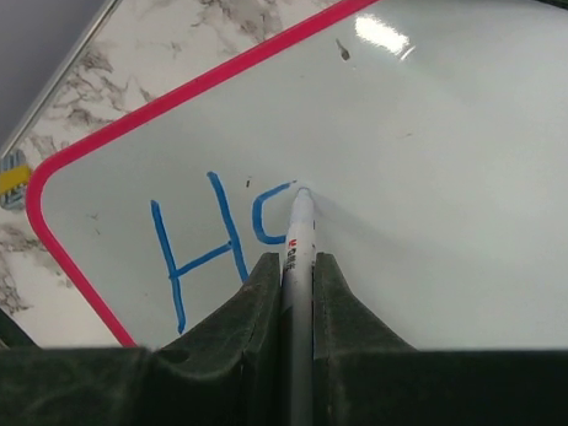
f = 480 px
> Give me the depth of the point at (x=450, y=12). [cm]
16.5 centimetres
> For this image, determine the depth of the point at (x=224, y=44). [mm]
423 millimetres
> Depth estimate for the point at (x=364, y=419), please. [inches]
1.2 inches
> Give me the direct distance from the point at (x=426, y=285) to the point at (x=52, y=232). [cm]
15.5 centimetres
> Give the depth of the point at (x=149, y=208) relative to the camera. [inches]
7.7 inches
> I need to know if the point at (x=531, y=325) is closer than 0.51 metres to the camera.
Yes
